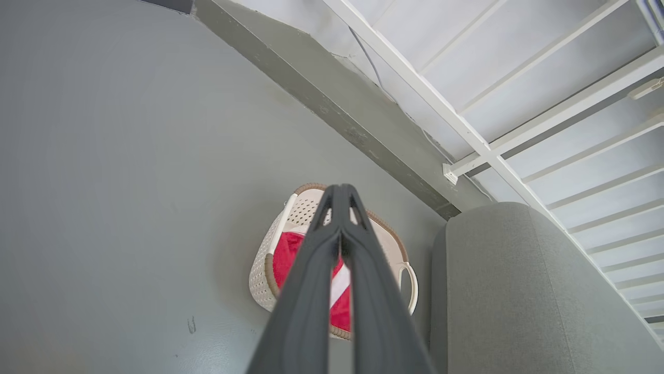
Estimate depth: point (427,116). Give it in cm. Approximately 107.6 cm.
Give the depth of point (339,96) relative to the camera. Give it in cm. 79.9 cm or so.
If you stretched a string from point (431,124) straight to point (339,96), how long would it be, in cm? It's about 50.6 cm.
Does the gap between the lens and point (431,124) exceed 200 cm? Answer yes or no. No
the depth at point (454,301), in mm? Maybe 567 mm.
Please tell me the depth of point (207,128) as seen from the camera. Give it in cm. Around 55.3 cm.
